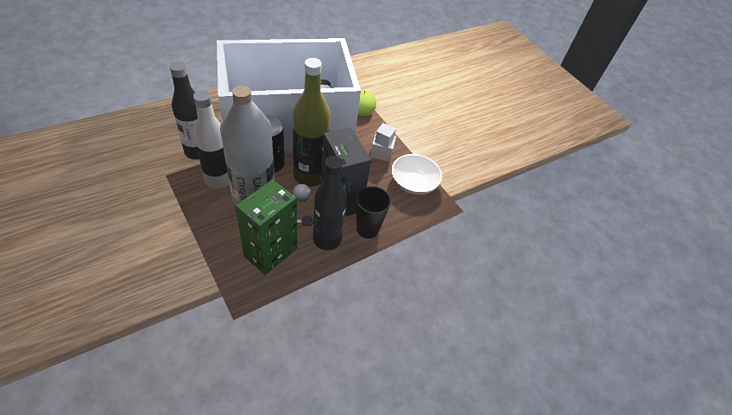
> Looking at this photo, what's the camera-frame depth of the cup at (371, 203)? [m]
0.978 m
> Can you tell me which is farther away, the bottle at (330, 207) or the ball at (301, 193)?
the ball
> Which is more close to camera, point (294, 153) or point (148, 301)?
point (148, 301)
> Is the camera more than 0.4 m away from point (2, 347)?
yep
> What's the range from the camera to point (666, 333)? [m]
1.779 m
